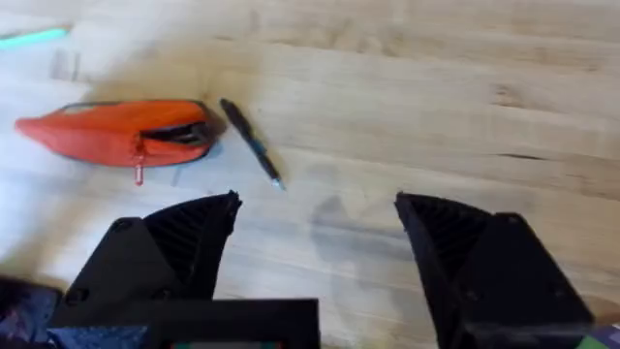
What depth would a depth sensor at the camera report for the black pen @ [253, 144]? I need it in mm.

approx. 462 millimeters

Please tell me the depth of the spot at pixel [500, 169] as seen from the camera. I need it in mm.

approx. 425 millimeters

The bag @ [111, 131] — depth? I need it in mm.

approx. 395 millimeters

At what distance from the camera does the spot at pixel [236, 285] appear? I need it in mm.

approx. 456 millimeters

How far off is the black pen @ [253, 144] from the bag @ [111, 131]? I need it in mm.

approx. 161 millimeters

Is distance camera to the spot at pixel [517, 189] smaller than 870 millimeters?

yes

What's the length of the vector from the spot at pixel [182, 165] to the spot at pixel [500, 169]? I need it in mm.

approx. 405 millimeters

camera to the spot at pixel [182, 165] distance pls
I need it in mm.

approx. 479 millimeters

